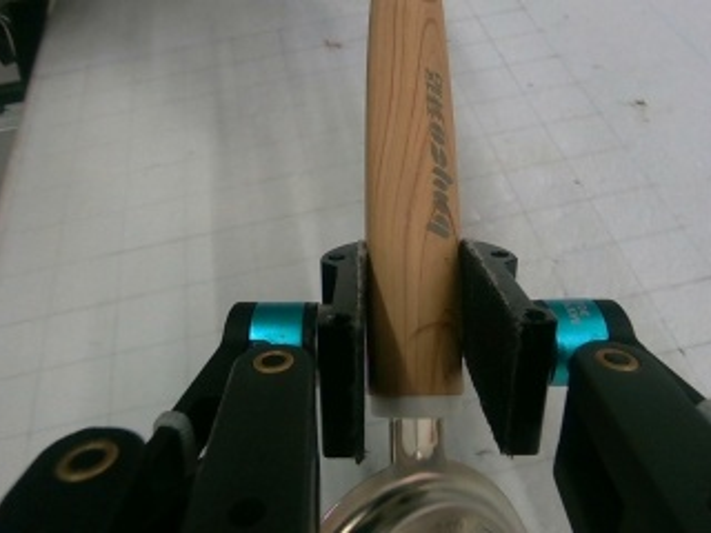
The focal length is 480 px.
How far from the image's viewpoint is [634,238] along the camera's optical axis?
0.159 meters

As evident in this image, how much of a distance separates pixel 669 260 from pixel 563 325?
107 mm

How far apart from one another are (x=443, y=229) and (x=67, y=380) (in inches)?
5.11

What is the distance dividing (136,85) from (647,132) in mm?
223

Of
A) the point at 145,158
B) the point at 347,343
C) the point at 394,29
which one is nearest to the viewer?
the point at 347,343

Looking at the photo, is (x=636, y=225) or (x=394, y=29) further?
(x=636, y=225)

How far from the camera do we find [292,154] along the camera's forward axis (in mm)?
194

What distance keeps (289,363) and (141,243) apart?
13.2 centimetres

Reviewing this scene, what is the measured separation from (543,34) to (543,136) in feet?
0.224

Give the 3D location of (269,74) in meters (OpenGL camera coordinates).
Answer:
(-0.039, 0.089, -0.223)

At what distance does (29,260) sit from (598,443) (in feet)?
0.626

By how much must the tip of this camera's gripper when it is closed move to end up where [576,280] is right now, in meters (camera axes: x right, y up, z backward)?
(0.060, 0.002, -0.040)

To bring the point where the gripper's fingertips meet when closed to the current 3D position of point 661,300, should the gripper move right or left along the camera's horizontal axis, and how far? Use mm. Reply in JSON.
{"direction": "right", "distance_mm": 83}

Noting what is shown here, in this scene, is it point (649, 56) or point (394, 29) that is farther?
point (649, 56)

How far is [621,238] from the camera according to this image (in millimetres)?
159

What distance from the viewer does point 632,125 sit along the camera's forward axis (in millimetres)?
187

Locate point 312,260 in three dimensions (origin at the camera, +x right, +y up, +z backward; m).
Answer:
(-0.015, 0.002, -0.166)

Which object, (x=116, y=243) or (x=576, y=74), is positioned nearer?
(x=116, y=243)

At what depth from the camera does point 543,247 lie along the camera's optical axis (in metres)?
0.160

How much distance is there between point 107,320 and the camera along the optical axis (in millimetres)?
160

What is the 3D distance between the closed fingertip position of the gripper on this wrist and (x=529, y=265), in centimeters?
6.5

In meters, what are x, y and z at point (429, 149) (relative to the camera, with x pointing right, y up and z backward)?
(0.014, 0.022, -0.090)

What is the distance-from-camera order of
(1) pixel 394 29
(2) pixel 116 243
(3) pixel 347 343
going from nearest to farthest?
(3) pixel 347 343 → (1) pixel 394 29 → (2) pixel 116 243

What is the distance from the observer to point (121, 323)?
0.523 feet

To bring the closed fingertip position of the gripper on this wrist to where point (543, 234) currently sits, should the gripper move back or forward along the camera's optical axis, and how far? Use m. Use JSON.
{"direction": "forward", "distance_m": 0.051}

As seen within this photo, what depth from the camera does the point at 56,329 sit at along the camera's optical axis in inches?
6.31

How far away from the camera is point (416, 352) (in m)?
0.082
